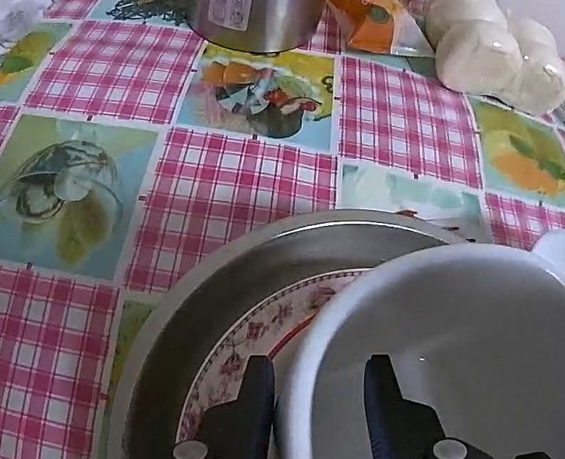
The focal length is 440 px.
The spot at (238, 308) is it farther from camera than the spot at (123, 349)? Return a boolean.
False
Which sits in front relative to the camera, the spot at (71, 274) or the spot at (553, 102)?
spot at (71, 274)
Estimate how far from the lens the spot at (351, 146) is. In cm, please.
32.3
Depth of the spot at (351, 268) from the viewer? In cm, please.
20.9
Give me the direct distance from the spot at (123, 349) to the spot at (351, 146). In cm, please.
21.2
